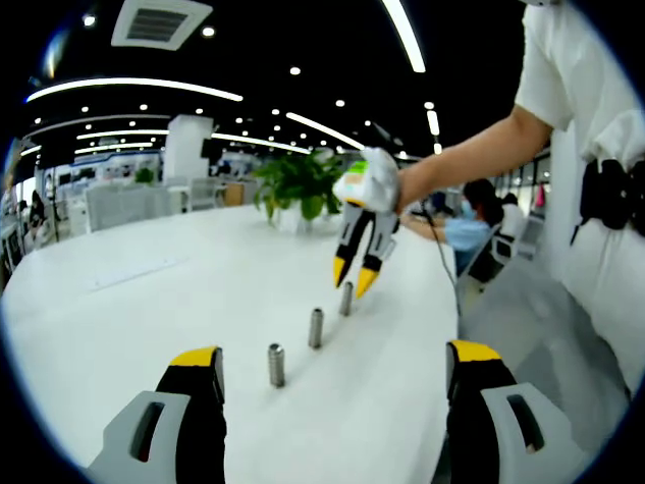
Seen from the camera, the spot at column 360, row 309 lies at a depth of 352 mm.
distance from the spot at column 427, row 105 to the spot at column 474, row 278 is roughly 3317 mm
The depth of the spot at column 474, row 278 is 2179 mm.
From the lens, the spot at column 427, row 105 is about 3240 mm away.
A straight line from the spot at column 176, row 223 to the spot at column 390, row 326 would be 870 mm long.
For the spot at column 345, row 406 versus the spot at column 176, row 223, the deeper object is the spot at column 176, row 223.
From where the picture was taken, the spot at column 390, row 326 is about 308 mm away.
